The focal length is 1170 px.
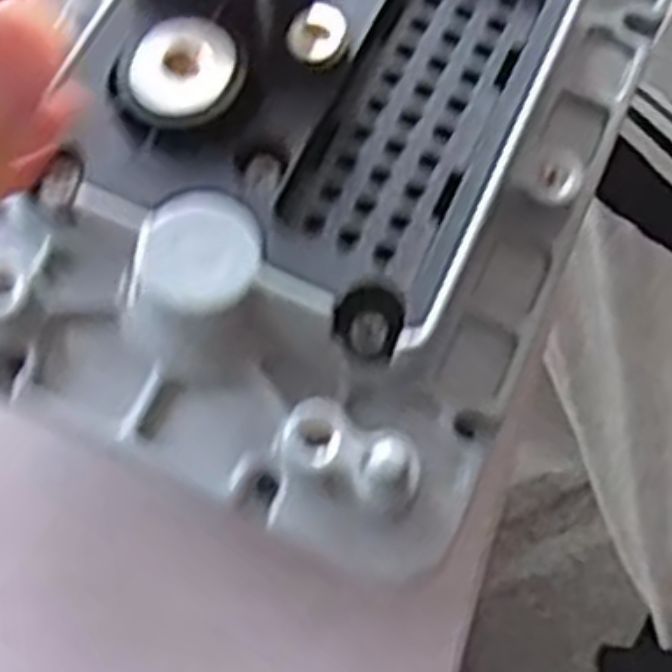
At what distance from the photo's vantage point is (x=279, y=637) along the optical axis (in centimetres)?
23.3

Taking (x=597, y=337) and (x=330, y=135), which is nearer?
(x=330, y=135)

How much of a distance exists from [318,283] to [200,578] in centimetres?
7.2

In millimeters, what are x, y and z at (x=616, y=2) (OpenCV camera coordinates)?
(59, -70, 241)

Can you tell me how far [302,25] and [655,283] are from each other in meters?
0.333

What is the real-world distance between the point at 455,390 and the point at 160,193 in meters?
0.062

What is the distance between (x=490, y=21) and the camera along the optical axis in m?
0.221

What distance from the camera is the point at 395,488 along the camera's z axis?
0.192m

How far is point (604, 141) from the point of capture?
0.231 m

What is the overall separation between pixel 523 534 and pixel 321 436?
0.790m

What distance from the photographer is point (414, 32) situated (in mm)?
219

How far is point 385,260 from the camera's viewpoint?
20.3 centimetres

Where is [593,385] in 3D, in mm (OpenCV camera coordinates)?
(114, 20, 529)

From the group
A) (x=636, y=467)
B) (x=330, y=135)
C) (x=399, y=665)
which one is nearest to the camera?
(x=330, y=135)

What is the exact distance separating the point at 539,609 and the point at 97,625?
75.4 cm

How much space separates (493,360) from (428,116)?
0.150 ft

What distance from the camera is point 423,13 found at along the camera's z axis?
22.1cm

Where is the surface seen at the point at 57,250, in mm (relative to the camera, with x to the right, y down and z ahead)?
(-52, -16, 215)

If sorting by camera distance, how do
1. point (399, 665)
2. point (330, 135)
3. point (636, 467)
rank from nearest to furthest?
1. point (330, 135)
2. point (399, 665)
3. point (636, 467)

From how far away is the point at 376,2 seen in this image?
0.715 ft

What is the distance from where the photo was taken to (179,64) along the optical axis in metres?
0.204
